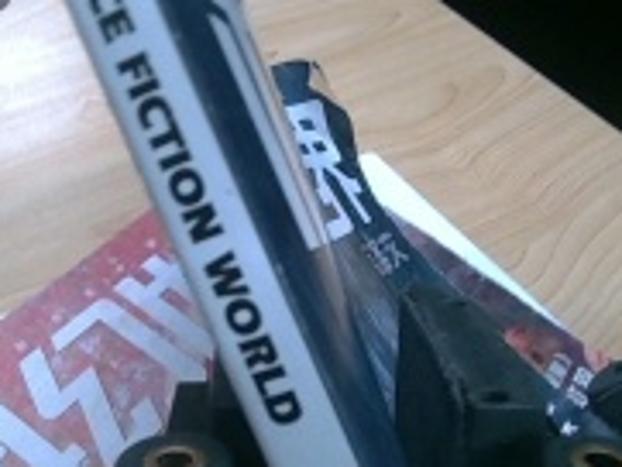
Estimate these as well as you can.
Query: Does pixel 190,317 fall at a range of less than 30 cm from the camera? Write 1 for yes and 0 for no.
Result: 1
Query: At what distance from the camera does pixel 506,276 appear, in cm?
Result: about 30.4 cm
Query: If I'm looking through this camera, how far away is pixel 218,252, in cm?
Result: about 6.5 cm
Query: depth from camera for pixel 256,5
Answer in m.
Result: about 0.393 m
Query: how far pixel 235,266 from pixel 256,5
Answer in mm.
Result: about 350 mm
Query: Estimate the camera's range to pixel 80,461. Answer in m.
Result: about 0.174 m
